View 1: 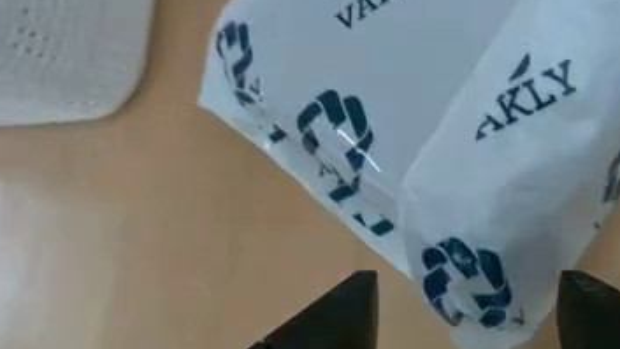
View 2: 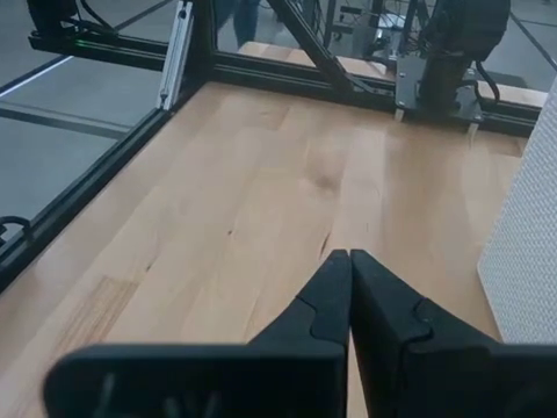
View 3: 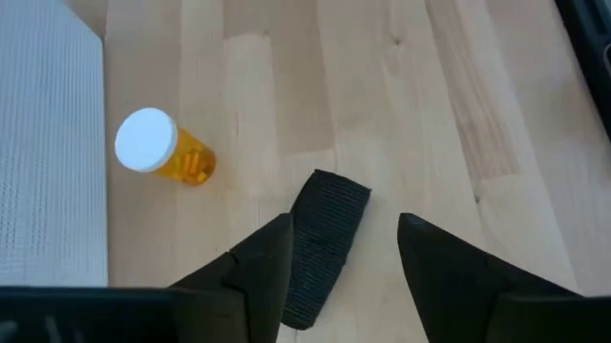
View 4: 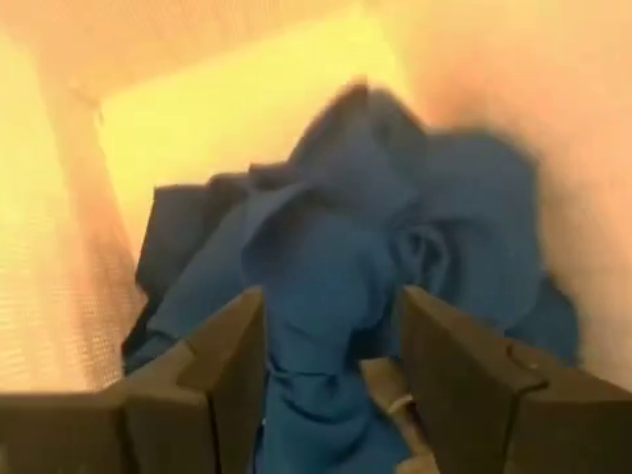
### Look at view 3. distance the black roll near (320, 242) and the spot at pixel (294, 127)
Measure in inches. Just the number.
4.2

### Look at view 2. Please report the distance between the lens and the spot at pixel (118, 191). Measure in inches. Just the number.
15.5

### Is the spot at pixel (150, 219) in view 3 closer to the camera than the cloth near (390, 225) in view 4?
no

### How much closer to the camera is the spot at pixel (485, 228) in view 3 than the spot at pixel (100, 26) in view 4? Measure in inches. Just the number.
2.0

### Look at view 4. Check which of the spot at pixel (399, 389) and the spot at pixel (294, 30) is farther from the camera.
spot at pixel (294, 30)

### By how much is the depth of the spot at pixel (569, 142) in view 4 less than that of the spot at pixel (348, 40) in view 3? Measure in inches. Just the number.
1.7

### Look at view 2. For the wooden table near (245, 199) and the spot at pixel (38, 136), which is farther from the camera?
spot at pixel (38, 136)

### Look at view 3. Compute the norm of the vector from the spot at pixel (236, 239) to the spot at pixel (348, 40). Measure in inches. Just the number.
7.8

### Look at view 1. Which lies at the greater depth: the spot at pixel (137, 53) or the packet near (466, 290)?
spot at pixel (137, 53)

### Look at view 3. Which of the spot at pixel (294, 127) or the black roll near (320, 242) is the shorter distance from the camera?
black roll near (320, 242)

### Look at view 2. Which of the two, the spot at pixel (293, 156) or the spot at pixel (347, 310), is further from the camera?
spot at pixel (293, 156)

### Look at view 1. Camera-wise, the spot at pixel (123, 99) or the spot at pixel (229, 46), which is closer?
spot at pixel (229, 46)

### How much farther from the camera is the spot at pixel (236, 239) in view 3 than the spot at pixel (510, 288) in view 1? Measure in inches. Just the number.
5.8

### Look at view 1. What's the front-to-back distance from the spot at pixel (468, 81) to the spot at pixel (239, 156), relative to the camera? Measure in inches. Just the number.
3.5

